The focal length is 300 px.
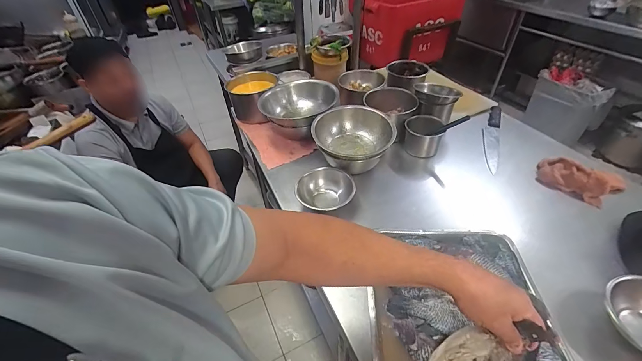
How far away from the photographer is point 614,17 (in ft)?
5.885

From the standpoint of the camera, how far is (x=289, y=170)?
868 mm

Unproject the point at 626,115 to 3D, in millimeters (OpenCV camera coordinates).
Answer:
(1955, -414, 1896)

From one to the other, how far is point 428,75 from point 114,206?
110.4cm

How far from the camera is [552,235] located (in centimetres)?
66.4

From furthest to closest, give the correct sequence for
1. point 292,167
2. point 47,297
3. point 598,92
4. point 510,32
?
1. point 510,32
2. point 598,92
3. point 292,167
4. point 47,297

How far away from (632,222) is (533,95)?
177.1cm

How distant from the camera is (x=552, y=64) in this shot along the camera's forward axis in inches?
86.36

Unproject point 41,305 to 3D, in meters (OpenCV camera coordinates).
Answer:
(-0.150, 0.067, 0.159)

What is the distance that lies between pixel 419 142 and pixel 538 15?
2126 mm

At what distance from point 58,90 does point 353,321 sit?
149.6 centimetres

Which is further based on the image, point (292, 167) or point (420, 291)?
point (292, 167)

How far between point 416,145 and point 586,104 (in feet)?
5.606

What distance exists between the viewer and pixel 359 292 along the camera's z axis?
0.599 m

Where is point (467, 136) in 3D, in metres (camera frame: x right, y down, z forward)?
(0.475, -0.144, 0.960)

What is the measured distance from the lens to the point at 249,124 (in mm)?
1056

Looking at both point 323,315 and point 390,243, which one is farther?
point 323,315

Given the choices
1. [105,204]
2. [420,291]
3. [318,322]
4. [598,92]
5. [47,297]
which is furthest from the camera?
[598,92]

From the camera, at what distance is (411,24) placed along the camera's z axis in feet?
6.695

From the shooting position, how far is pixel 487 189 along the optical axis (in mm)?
799

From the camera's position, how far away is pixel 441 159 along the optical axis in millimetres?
915

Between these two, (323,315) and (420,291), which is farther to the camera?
(323,315)

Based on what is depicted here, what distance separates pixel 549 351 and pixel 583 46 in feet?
8.230
